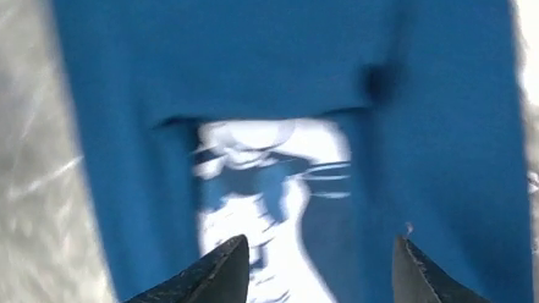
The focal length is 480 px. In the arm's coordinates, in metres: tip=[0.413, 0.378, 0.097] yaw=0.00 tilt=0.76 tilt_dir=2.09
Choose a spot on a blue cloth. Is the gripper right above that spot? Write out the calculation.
Blue cloth: pixel (210, 7)
Spot straight below the gripper: (390, 200)
Offset right in the image ≈ -0.087 m
Offset up in the image ≈ 0.083 m
Image right, in the arm's axes = (cos(yaw), sin(yaw)) = (cos(0.00), sin(0.00)) = (1.000, 0.000)
Image up, in the arm's axes = (-sin(yaw), cos(yaw)) = (0.000, 1.000)
Move = offset right × image right + offset up × image up = -0.087 × (1.000, 0.000) + 0.083 × (0.000, 1.000) = (-0.087, 0.083) m
New position = tip + move = (0.413, 0.378) + (-0.087, 0.083) = (0.326, 0.461) m
Distance to move = √((-0.087)² + 0.083²) = 0.120 m
Lined up (within 0.02 m)? 0.120 ≥ 0.02, so no
